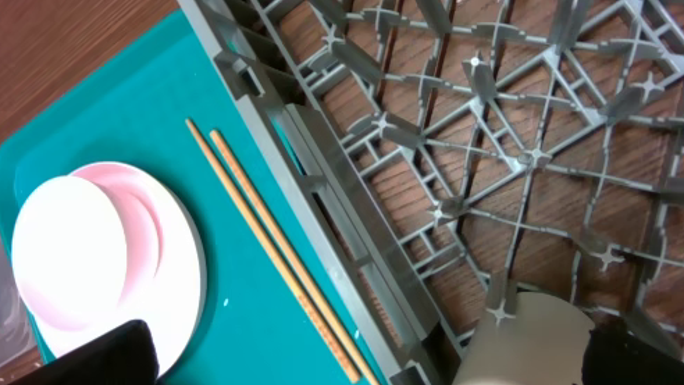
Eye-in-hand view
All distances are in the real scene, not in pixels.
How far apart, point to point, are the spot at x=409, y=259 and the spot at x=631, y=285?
0.133 m
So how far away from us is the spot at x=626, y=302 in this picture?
0.257 m
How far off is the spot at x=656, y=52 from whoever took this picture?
0.239 m
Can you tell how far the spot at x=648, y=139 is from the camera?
0.252 m
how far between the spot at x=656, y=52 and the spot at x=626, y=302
0.145 m
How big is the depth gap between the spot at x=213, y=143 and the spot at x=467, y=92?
0.082 m
